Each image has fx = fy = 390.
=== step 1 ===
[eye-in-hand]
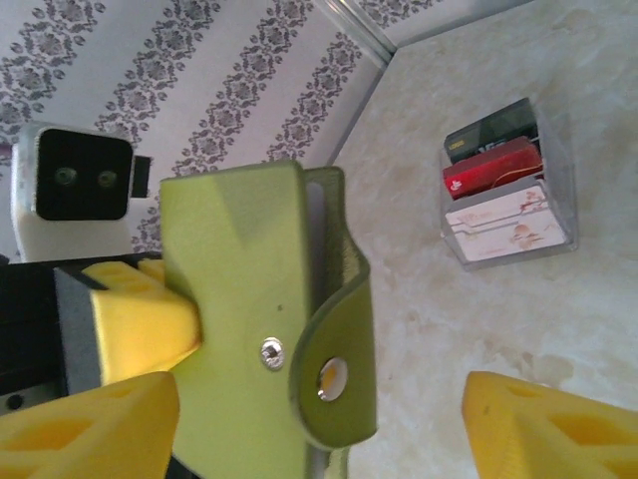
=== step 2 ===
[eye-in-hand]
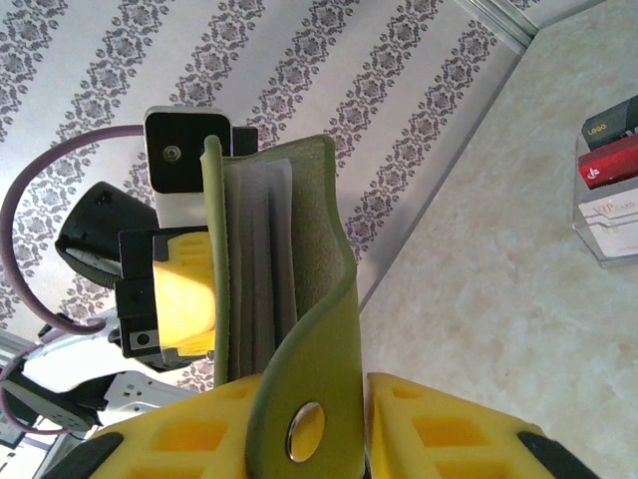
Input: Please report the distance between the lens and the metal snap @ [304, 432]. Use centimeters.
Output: 7.5
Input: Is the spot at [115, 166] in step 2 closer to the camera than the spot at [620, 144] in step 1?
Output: No
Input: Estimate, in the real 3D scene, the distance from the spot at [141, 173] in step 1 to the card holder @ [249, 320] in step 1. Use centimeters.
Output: 13.1
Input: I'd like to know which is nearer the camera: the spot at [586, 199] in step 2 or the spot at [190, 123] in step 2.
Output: spot at [190, 123] in step 2
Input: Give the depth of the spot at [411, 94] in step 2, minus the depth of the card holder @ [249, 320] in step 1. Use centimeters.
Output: 64.6
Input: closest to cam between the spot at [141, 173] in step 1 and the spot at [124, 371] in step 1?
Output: spot at [124, 371] in step 1
